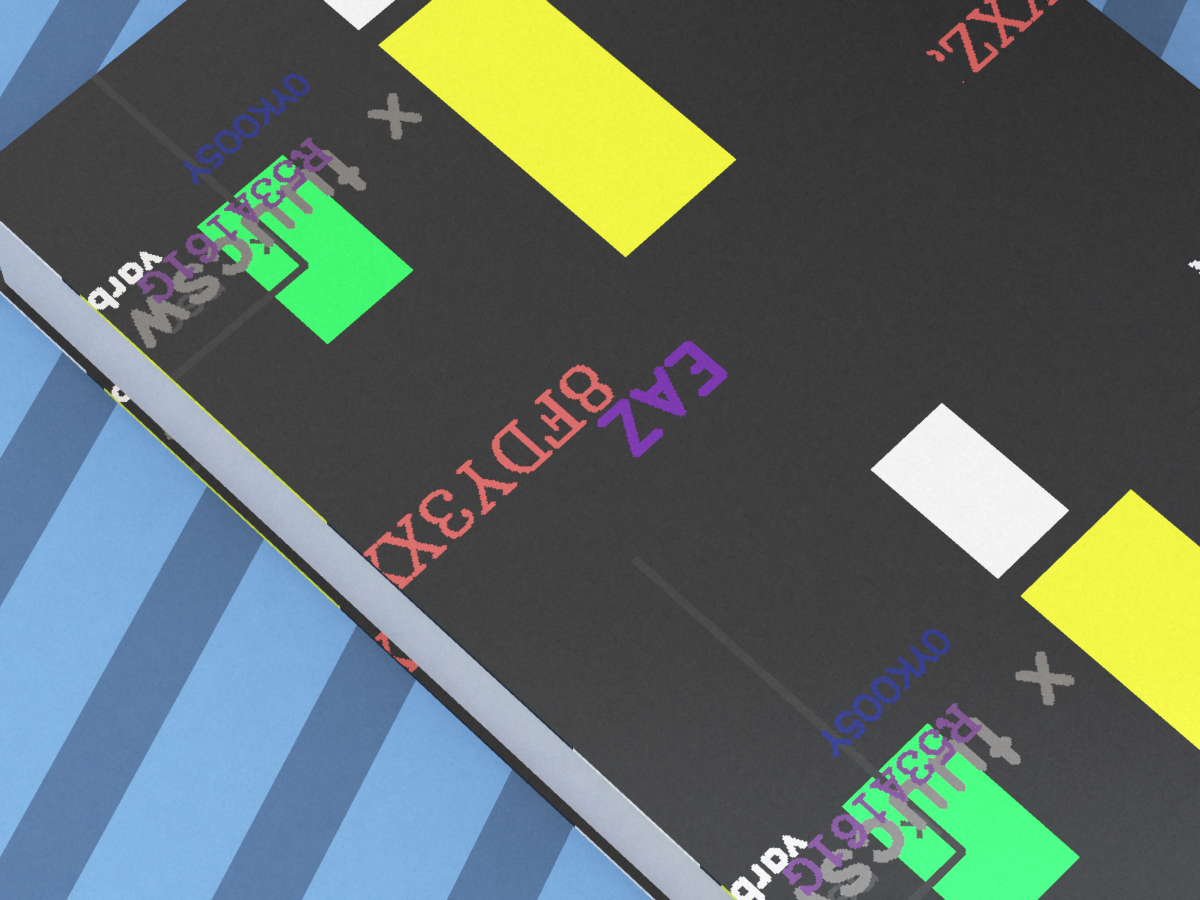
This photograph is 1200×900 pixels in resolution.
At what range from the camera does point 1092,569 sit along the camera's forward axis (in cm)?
53.4

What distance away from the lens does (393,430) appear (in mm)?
545

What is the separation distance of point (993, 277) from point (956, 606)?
5.2 cm

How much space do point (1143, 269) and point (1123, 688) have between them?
0.065 metres

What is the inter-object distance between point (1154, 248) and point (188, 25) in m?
0.145

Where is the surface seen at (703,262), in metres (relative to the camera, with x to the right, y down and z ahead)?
(0.015, -0.027, 0.557)

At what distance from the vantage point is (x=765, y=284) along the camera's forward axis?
0.555 meters

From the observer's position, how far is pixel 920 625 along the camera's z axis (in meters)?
0.531

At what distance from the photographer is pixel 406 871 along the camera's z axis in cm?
54.6

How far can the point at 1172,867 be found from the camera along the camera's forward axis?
51.5 centimetres

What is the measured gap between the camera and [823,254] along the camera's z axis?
1.827 ft

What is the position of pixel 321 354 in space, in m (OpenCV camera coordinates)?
(-0.039, -0.013, 0.550)

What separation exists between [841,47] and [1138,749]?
0.117 metres

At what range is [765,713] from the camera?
525 mm

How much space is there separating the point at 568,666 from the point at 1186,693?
83mm

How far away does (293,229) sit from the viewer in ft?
1.835

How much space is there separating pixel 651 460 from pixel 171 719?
79 mm

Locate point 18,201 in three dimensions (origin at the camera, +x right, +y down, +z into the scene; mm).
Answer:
(-84, -36, 562)
